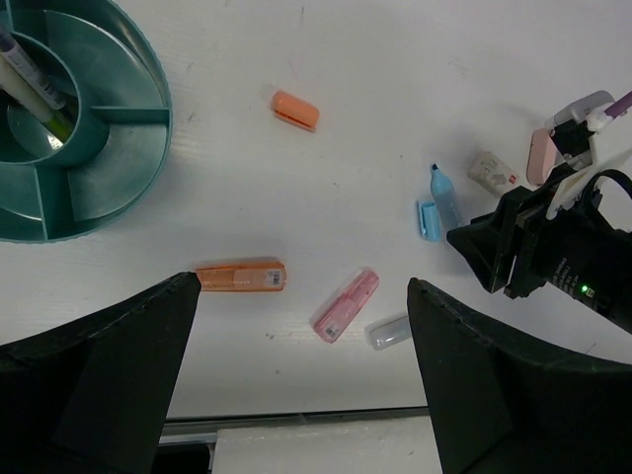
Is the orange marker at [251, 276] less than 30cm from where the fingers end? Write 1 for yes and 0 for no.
1
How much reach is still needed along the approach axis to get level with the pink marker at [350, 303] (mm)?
118mm.
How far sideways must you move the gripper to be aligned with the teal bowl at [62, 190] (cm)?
Left by 16.4cm.
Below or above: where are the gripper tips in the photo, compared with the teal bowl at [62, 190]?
Below.
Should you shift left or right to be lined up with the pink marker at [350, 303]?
Right.
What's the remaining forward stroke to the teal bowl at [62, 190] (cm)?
10.5cm.
